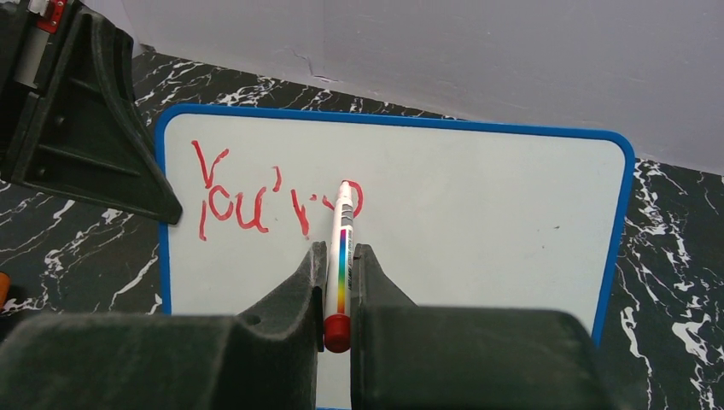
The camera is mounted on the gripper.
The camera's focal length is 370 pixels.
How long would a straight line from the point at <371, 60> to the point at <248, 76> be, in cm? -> approximately 22.4 centimetres
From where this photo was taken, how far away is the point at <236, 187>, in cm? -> approximately 23.2 centimetres
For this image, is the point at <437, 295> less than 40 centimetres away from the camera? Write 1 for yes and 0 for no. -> 1
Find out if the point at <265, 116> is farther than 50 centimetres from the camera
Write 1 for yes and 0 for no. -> 0
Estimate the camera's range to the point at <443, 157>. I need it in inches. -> approximately 9.0 inches
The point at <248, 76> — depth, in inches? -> approximately 25.6 inches
